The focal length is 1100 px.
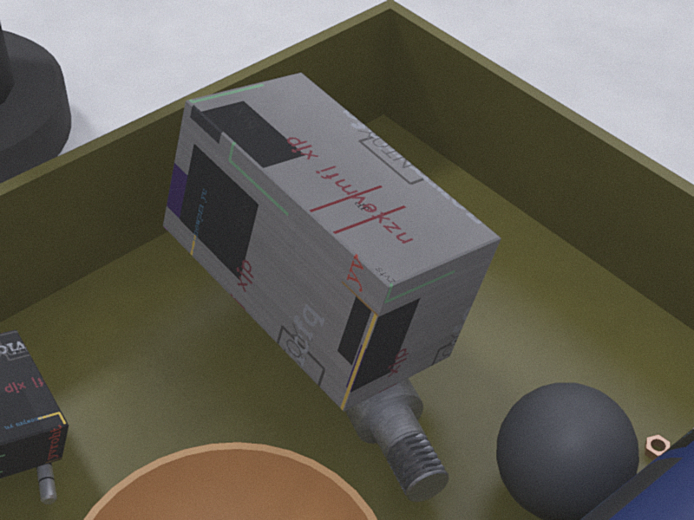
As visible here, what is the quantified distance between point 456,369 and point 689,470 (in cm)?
15.5

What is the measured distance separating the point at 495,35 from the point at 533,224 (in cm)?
18.1

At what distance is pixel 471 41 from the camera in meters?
0.704

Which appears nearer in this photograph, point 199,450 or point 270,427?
point 199,450

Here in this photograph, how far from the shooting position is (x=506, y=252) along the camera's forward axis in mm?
565

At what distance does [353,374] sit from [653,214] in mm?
176

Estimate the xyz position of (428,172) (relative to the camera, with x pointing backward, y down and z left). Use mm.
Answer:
(-608, -48, -45)

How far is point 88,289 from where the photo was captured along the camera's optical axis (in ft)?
1.770

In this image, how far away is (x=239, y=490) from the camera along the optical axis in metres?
0.435

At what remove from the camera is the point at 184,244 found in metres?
0.496

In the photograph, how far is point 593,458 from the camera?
417mm

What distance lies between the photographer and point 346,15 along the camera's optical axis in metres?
0.722

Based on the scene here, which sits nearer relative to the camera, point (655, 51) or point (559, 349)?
point (559, 349)

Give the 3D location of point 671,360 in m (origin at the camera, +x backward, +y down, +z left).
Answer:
(-0.518, 0.047, -0.153)

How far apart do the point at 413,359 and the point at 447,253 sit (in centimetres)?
5.7

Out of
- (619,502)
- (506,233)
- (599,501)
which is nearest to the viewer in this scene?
(619,502)

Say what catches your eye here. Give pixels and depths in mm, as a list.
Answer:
- ball [566, 451]: 418 mm
- nut [657, 442]: 481 mm

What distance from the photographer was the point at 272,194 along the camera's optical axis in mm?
437
